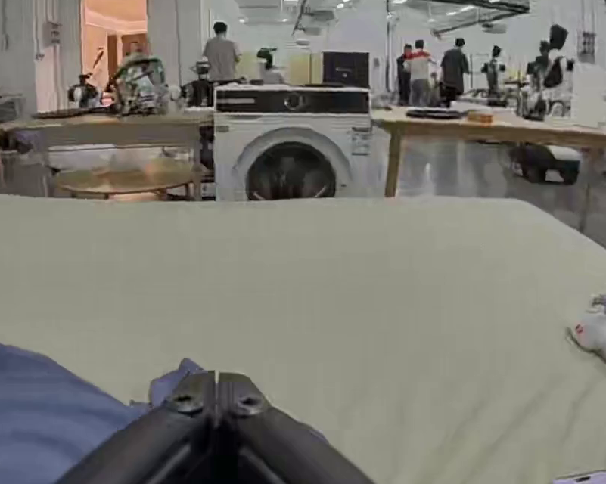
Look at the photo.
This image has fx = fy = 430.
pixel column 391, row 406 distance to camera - 44 centimeters
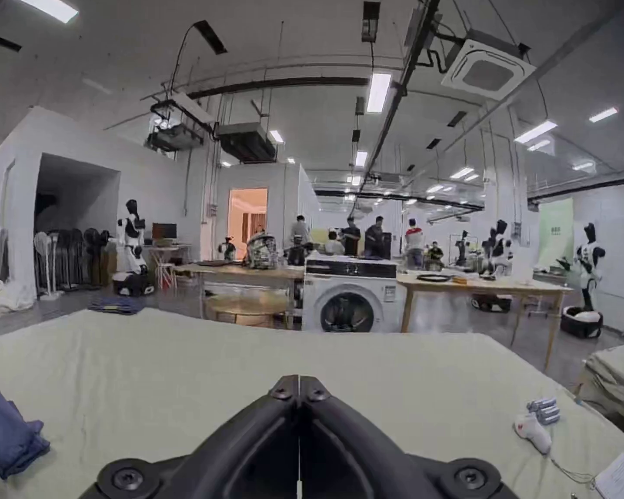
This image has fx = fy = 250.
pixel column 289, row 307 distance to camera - 189 centimeters
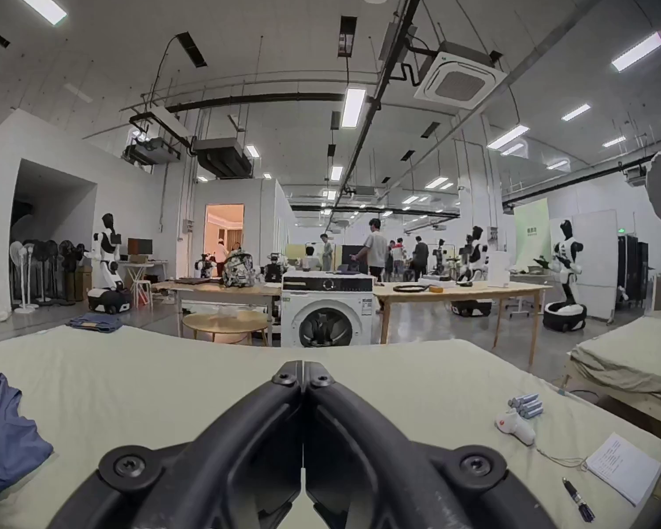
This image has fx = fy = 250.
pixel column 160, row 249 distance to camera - 535 centimeters
